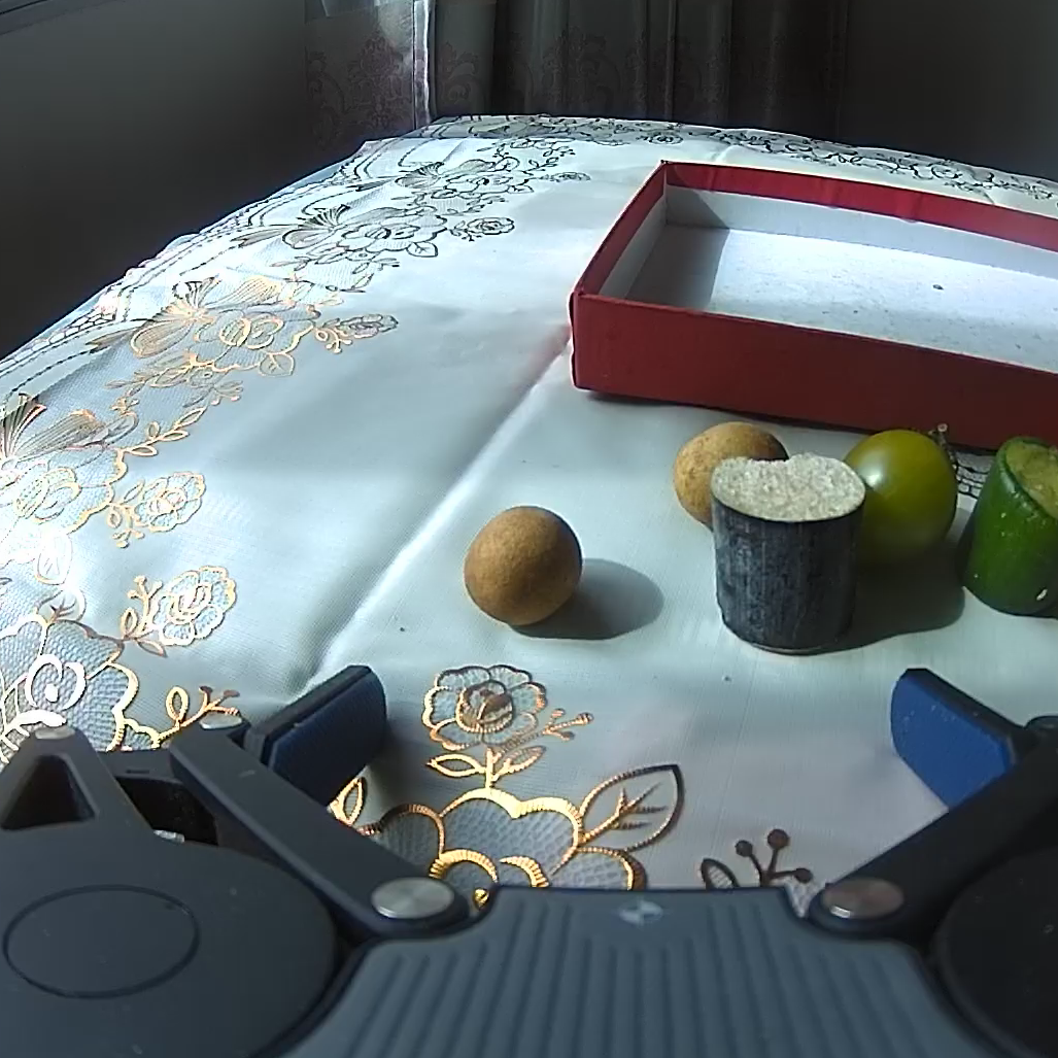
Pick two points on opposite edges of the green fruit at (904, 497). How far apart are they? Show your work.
True size ≈ 3.2 cm
Endpoints: (894, 429), (914, 556)
Size in pixels = √((914 - 894)² + (556 - 429)²) = 129 px
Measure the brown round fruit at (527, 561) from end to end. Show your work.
True size ≈ 2.7 cm
Endpoints: (480, 609), (566, 523)
Size in pixels = √((566 - 480)² + (609 - 523)²) = 122 px
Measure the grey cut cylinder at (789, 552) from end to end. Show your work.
True size ≈ 4.4 cm
Endpoints: (786, 459), (794, 652)
Size in pixels = √((794 - 786)² + (652 - 459)²) = 193 px
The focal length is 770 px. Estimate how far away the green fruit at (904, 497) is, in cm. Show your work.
Distance from the camera = focal length · true size / size in pixels = 770 · 3.2 / 129 = 19.1 cm
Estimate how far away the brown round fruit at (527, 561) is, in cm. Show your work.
Distance from the camera = focal length · true size / size in pixels = 770 · 2.7 / 122 = 17.0 cm
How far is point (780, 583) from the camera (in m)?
0.161
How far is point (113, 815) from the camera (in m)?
0.065
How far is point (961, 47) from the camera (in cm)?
104.2
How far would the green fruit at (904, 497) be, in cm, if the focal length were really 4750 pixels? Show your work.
Distance from the camera = focal length · true size / size in pixels = 4750 · 3.2 / 129 = 117.8 cm
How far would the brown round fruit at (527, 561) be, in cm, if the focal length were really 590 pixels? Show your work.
Distance from the camera = focal length · true size / size in pixels = 590 · 2.7 / 122 = 13.1 cm
